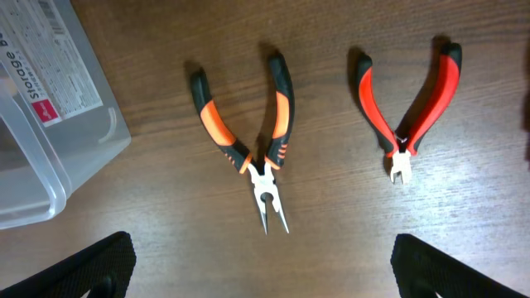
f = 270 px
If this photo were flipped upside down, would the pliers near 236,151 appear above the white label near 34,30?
yes

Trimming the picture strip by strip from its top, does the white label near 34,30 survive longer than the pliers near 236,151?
no

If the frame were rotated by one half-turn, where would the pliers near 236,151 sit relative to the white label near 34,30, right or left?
left

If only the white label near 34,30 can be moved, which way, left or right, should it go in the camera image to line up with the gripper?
right

